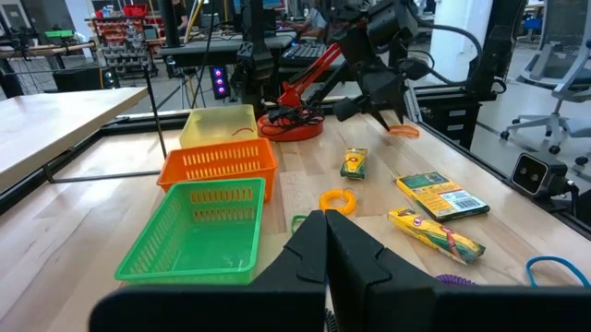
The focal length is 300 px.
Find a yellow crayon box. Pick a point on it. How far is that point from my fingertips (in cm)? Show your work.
Where the fingertips would meet: at (325, 221), depth ≈ 11.0 cm
Yellow crayon box: at (423, 229), depth ≈ 31.7 cm
Forward = object depth − fingertip depth = 31.7 − 11.0 = 20.7 cm
Right of the fingertips ≈ 12.3 cm
Down from the fingertips ≈ 4.5 cm
Straight-line distance = √(forward² + right² + down²) = √(20.7² + 12.3² + 4.5²) = 24.5 cm
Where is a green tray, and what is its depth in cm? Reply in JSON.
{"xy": [196, 245], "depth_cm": 34.5}
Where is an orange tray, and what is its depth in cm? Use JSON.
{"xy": [236, 160], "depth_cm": 47.8}
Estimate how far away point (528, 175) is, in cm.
38.4
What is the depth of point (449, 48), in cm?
345.1
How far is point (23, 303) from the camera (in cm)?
28.5
